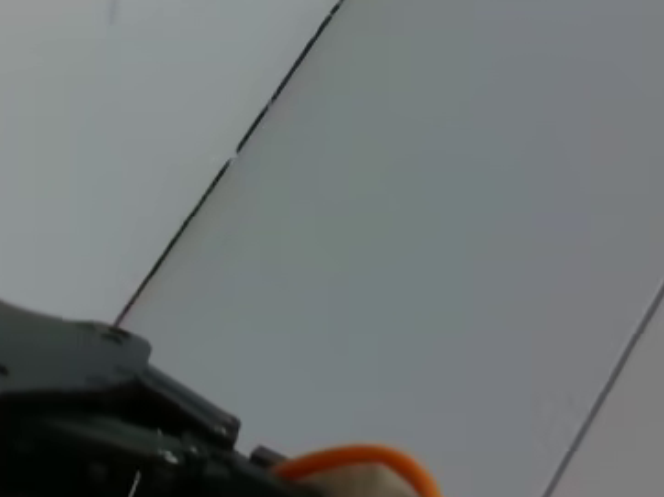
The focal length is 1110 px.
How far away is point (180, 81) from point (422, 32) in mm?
197

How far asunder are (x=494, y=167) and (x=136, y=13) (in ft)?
0.960

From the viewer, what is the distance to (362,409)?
0.742 metres

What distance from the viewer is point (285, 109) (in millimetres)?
919

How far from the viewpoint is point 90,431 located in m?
0.193

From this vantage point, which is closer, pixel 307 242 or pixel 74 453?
pixel 74 453

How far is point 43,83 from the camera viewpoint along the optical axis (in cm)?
79.6

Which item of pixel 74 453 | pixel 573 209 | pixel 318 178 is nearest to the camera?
pixel 74 453

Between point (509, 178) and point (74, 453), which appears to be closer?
point (74, 453)

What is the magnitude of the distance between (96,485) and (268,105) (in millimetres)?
755

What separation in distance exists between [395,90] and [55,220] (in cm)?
28.1

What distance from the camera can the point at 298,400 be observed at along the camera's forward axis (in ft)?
2.534

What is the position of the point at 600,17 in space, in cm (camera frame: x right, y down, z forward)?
(18.9, -16.4, 79.8)

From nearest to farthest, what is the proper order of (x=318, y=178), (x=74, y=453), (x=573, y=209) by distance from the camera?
1. (x=74, y=453)
2. (x=573, y=209)
3. (x=318, y=178)

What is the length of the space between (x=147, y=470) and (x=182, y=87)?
2.314 feet

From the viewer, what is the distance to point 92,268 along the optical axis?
86.5cm

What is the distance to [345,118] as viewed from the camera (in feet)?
2.893

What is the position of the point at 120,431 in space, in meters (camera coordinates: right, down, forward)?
(-0.038, 0.033, 0.200)

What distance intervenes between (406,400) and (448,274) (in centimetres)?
9.2

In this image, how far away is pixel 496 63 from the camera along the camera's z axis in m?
0.829

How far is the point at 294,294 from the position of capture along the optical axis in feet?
2.692

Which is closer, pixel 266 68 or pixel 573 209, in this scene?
pixel 573 209

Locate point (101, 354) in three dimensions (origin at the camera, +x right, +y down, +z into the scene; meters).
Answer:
(-0.046, 0.022, 0.223)
